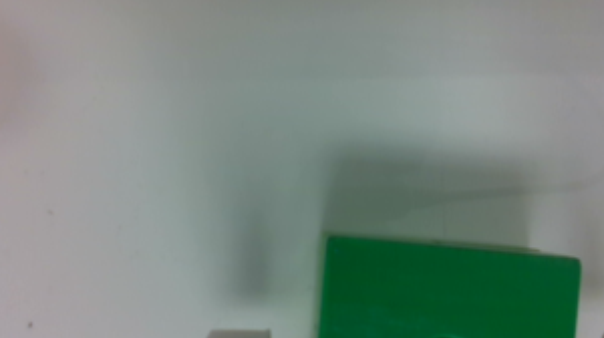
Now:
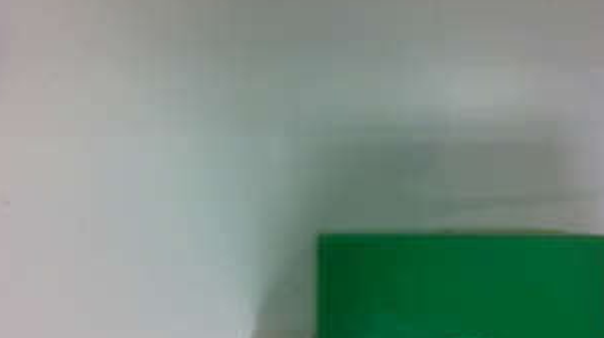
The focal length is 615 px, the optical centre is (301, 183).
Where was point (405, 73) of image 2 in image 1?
[394, 99]
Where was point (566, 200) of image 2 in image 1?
[537, 212]
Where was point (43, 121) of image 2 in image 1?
[73, 143]
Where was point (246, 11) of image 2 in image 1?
[253, 44]
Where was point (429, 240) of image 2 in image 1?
[412, 251]
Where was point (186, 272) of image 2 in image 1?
[200, 276]
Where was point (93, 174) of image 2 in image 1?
[118, 189]
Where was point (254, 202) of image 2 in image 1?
[260, 214]
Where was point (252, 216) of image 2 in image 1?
[258, 226]
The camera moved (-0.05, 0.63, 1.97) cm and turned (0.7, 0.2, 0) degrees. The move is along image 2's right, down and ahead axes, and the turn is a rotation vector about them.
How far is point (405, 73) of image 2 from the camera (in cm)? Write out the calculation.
Same point in image 1: (394, 99)
Lens distortion: small
With the camera's turn undone = (394, 99) rotated by (-0.7, -0.2, 0) degrees = (392, 107)
Shift in y = 107 - 73 = 34 px
Pixels from centre = 107 - 183 = -76 px
Depth = (focal length · move down - pixels from centre · move ahead) / shift = (615 · 0.63 - (-76) · 1.97) / 34 = (387.45 - (-149.72)) / 34 = 537.17 / 34 = 15.8 cm
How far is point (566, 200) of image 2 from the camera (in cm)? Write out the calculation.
Same point in image 1: (537, 212)
Lens distortion: small
With the camera's turn undone = (537, 212) rotated by (-0.7, -0.2, 0) degrees = (535, 219)
Shift in x = 535 - 566 = -31 px
Pixels from centre = 535 - 301 = 234 px
Depth = (focal length · move right - pixels from centre · move ahead) / shift = (615 · (-0.05) - 234 · 1.97) / (-31) = (-30.75 - 460.98) / (-31) = -491.73 / (-31) = 15.9 cm
